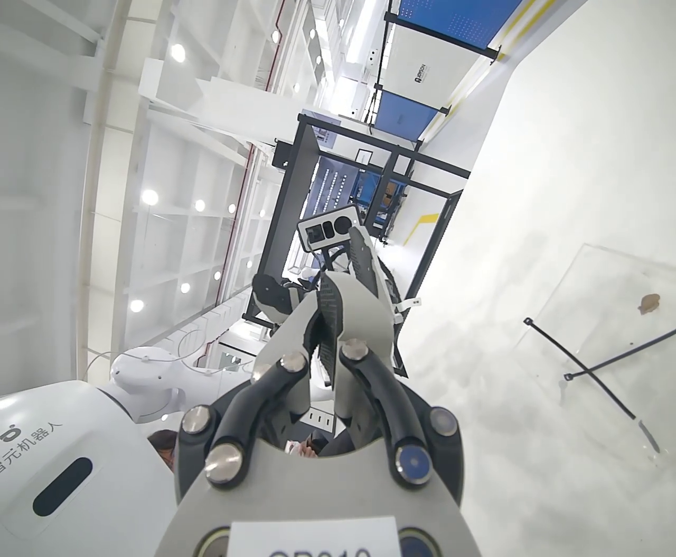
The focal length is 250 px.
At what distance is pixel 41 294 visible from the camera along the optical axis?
184.6 centimetres

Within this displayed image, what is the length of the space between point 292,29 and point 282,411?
4265 mm

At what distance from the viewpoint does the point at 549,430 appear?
177 mm

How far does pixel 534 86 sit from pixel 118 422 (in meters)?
0.747

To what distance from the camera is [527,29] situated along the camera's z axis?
4.590 feet

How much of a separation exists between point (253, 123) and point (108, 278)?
1.748 m

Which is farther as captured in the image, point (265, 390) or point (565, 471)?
point (565, 471)

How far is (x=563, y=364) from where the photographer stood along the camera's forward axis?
7.33 inches

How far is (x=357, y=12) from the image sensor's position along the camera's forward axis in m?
3.575

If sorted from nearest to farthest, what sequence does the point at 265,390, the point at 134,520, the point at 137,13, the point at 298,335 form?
the point at 265,390
the point at 298,335
the point at 134,520
the point at 137,13

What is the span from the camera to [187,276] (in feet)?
11.099

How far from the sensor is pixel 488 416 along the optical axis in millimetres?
240

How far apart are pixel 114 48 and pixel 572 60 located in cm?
256.1

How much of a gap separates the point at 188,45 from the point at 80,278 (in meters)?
2.152

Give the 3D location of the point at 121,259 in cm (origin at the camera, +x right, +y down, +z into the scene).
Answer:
(-173.2, -12.4, 213.8)

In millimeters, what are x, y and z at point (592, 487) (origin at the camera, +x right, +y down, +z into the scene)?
(157, 126, 132)

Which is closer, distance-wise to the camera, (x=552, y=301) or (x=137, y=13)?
(x=552, y=301)

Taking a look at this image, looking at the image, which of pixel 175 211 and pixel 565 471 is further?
pixel 175 211

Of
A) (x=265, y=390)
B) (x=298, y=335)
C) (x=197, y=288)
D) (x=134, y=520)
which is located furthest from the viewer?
(x=197, y=288)

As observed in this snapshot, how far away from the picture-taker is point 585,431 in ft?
0.495

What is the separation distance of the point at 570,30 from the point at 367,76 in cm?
449.2

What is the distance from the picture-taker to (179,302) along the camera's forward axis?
3.373 m

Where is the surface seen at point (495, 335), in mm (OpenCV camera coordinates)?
(184, 68, 277)
